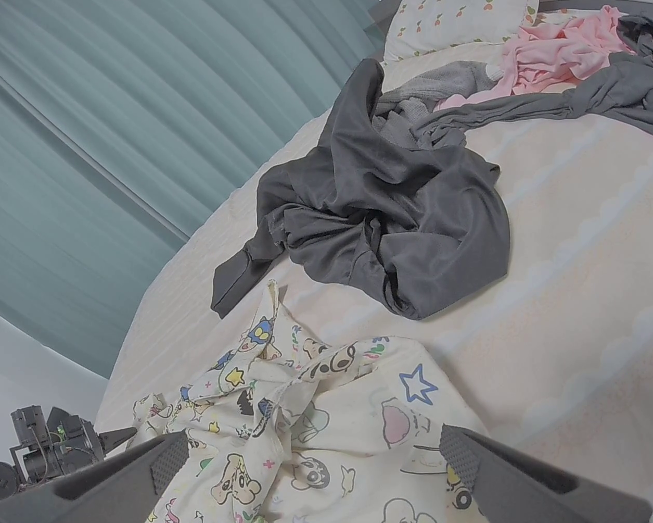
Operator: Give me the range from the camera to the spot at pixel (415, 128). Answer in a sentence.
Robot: From where the picture was taken, the spot at pixel (415, 128) is about 341 mm away.
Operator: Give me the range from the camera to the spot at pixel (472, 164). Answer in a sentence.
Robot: From where the picture was taken, the spot at pixel (472, 164) is about 210 mm away.
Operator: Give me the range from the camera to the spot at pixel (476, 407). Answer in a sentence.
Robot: From where the picture was taken, the spot at pixel (476, 407) is about 139 mm away.
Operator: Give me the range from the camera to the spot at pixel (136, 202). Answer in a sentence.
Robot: From where the picture was taken, the spot at pixel (136, 202) is about 1297 mm away.
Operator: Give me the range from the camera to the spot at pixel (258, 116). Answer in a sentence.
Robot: From where the picture was taken, the spot at pixel (258, 116) is about 1294 mm away.
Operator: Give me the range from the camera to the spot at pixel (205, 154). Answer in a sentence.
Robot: From where the picture was taken, the spot at pixel (205, 154) is about 1306 mm away.
